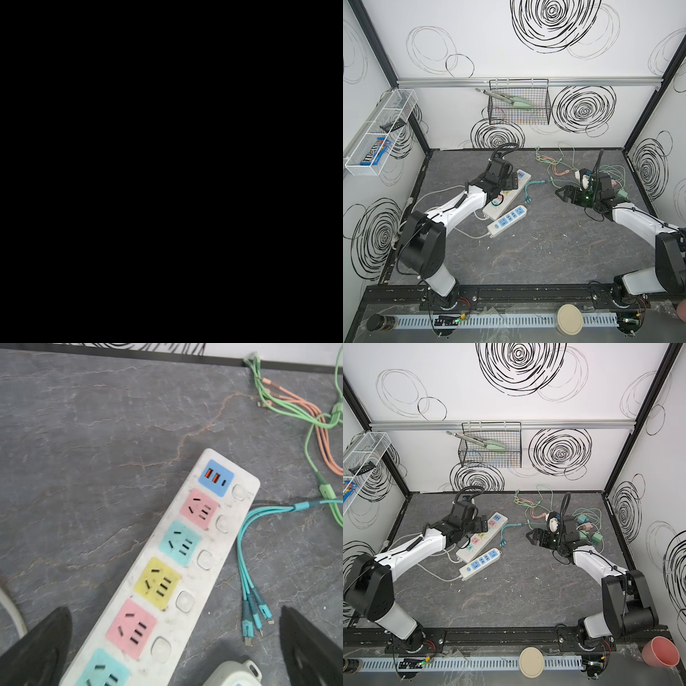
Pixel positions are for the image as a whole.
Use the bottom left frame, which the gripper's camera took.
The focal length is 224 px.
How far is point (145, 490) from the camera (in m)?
0.28
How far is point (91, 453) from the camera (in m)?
0.29
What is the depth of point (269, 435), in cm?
33.6
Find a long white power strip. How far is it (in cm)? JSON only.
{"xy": [206, 524], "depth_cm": 24.6}
